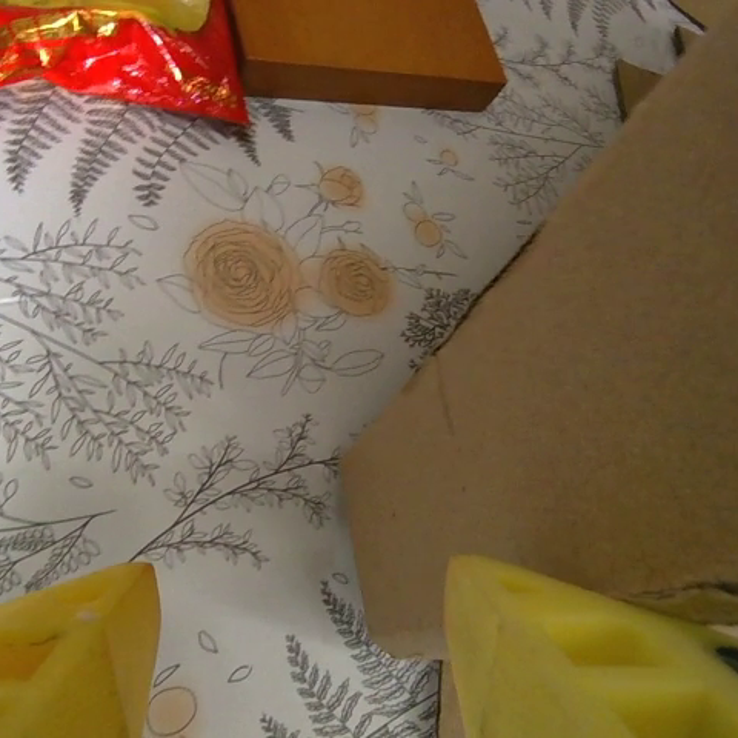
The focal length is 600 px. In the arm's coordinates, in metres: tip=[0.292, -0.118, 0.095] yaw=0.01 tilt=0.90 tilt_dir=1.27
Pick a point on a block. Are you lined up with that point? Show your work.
Block: at (363, 46)
Where the gripper would land, going straight down: (196, 601)
Error right in the picture ≈ 0.049 m
Error up in the picture ≈ 0.200 m
Picture right, in the arm's axes = (cos(yaw), sin(yaw)) = (cos(0.01), sin(0.01)) = (1.000, 0.010)
Picture up, in the arm's axes = (-sin(yaw), cos(yaw)) = (-0.010, 1.000)
Move = error right × picture right + error up × picture up = 0.049 × (1.000, 0.010) + 0.200 × (-0.010, 1.000) = (0.047, 0.200) m
Goal = tip + move = (0.292, -0.118) + (0.047, 0.200) = (0.339, 0.082) m
Length of the move = √(0.047² + 0.200²) = 0.205 m
Lined up (within 0.02 m)? 0.205 ≥ 0.02, so no
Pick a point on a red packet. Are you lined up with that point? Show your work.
Red packet: at (86, 54)
Where the gripper would land, going straight down: (196, 601)
Error right in the picture ≈ -0.048 m
Error up in the picture ≈ 0.159 m
Picture right, in the arm's axes = (cos(yaw), sin(yaw)) = (cos(0.01), sin(0.01)) = (1.000, 0.010)
Picture up, in the arm's axes = (-sin(yaw), cos(yaw)) = (-0.010, 1.000)
Move = error right × picture right + error up × picture up = -0.048 × (1.000, 0.010) + 0.159 × (-0.010, 1.000) = (-0.050, 0.159) m
Goal = tip + move = (0.292, -0.118) + (-0.050, 0.159) = (0.242, 0.041) m
Length of the move = √((-0.050)² + 0.159²) = 0.167 m
Lined up (within 0.02 m)? 0.167 ≥ 0.02, so no
